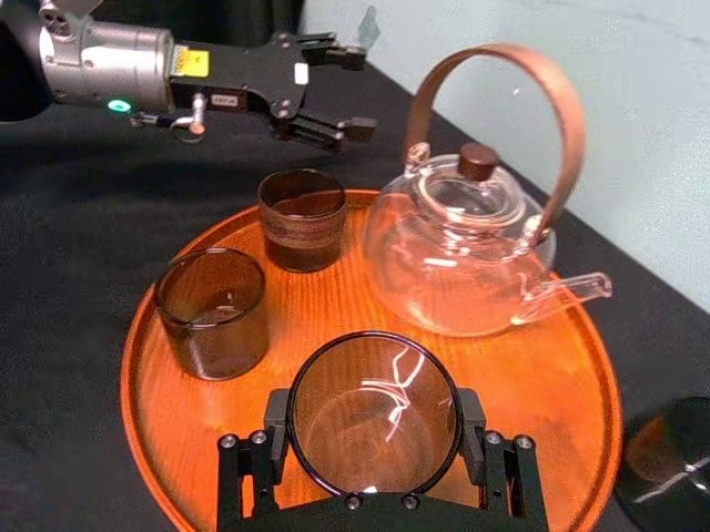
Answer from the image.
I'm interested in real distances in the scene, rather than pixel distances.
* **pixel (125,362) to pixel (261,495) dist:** 173 mm
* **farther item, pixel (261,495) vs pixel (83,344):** pixel (83,344)
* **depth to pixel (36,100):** 305 mm
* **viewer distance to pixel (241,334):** 263 mm
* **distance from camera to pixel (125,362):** 272 mm
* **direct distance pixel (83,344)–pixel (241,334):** 127 mm
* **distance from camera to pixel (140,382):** 278 mm
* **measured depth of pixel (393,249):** 307 mm
